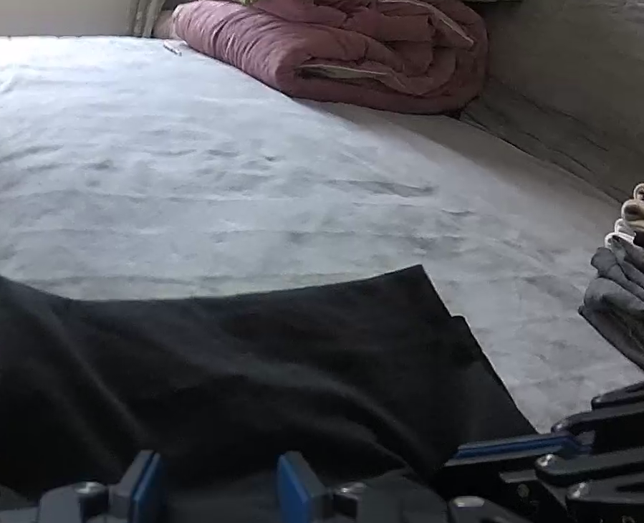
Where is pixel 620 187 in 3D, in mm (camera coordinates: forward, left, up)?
(851, -542, 148)

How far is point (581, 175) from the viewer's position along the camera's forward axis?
91.5 cm

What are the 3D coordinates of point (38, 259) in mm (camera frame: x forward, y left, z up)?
(274, 159, 5)

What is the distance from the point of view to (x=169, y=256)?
316 mm

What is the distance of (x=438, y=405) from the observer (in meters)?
0.22

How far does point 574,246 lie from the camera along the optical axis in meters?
0.58

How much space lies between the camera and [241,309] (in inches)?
8.97

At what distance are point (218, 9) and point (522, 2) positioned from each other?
69.6 cm

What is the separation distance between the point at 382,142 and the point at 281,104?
7.20 inches

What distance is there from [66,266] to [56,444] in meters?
0.16

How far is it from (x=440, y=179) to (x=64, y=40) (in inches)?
41.45

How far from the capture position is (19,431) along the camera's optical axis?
0.456ft

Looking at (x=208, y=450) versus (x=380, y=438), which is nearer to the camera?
(x=208, y=450)

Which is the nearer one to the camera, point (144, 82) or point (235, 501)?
point (235, 501)

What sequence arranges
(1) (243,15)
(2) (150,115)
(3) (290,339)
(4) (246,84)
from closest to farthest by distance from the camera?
(3) (290,339)
(2) (150,115)
(4) (246,84)
(1) (243,15)

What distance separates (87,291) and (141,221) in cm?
9.9

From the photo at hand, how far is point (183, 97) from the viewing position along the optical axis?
72.9 centimetres

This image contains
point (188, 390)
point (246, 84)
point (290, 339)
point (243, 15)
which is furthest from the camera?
point (243, 15)

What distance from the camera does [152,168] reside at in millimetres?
443

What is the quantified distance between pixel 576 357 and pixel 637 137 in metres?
0.71

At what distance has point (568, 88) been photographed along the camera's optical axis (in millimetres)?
974

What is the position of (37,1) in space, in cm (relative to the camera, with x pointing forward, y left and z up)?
(193.0, 117.1, 120.9)

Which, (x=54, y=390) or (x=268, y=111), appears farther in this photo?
(x=268, y=111)
